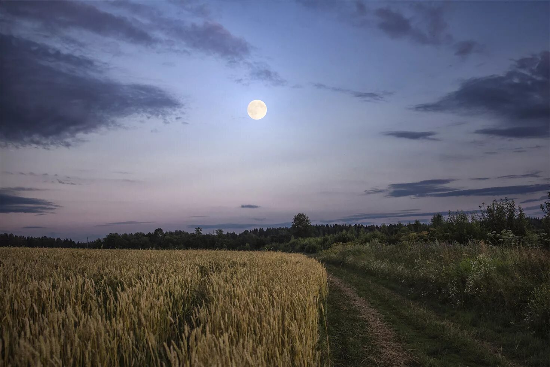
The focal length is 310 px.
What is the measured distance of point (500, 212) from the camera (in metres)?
26.5

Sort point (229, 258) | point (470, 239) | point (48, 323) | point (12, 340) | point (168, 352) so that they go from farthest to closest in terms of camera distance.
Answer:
point (470, 239) → point (229, 258) → point (48, 323) → point (12, 340) → point (168, 352)

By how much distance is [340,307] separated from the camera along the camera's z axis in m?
11.9

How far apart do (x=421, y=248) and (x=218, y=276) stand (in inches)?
642

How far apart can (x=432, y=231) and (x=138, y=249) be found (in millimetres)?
31678

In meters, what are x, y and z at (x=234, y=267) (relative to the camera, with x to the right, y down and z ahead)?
(-1.68, 3.51, 13.15)

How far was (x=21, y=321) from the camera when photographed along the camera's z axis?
17.4 feet

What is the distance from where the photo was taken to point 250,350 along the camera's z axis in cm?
416

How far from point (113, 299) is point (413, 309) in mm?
9745

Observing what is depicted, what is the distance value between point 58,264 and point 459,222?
2922 cm

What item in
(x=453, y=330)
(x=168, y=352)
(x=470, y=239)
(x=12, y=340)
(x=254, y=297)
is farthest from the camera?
(x=470, y=239)

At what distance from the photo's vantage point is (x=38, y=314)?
18.6 ft

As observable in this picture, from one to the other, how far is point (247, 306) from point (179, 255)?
1552 centimetres

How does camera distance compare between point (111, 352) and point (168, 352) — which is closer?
point (168, 352)

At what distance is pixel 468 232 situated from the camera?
2611 cm

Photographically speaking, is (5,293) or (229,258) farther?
(229,258)

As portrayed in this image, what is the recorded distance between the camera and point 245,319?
530cm

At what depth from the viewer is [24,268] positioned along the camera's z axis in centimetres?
1067

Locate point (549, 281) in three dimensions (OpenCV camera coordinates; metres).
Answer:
(8.49, 3.02, 9.76)

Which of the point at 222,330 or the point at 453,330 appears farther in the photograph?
the point at 453,330

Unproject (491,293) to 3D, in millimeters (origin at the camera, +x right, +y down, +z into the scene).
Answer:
(7388, 3768, 10766)

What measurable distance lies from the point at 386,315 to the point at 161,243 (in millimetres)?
72518

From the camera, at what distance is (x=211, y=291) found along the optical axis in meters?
7.06
